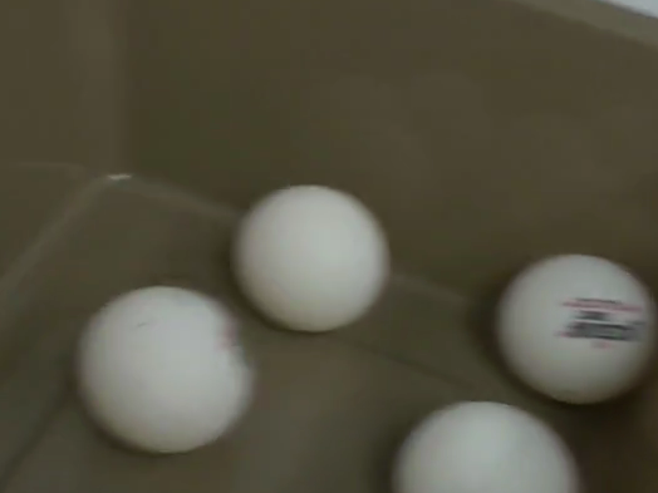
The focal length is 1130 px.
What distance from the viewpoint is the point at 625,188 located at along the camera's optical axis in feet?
1.008

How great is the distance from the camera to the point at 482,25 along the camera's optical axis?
0.301 m

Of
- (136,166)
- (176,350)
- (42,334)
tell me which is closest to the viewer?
(176,350)

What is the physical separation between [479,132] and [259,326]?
3.33 inches

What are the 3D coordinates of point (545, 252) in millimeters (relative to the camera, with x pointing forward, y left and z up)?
(323, -61, -2)

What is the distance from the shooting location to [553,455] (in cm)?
26.9

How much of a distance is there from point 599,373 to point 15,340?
0.514ft

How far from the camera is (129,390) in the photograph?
0.850 feet

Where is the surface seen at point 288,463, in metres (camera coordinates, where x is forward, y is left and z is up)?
(0.298, 0.011, -0.058)

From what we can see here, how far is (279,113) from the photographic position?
13.09 inches

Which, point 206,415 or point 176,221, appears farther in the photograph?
point 176,221

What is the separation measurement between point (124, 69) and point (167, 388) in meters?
0.119

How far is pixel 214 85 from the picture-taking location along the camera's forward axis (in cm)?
33.5

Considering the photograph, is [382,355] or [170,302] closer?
[170,302]

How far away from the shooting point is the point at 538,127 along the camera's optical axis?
0.309 metres

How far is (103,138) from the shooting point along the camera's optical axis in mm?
354

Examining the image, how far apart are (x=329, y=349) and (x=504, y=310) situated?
0.053m

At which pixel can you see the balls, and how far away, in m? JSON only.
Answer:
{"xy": [484, 486], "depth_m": 0.260}
